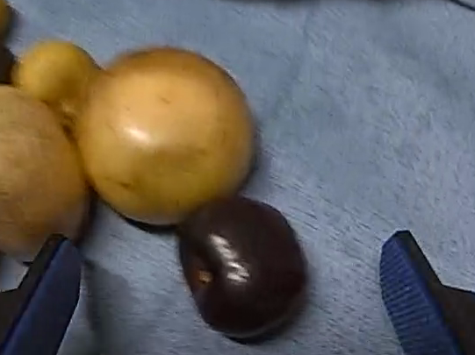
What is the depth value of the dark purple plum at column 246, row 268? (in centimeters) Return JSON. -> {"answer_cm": 10.9}
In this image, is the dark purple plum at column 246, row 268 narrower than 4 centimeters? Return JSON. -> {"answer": true}
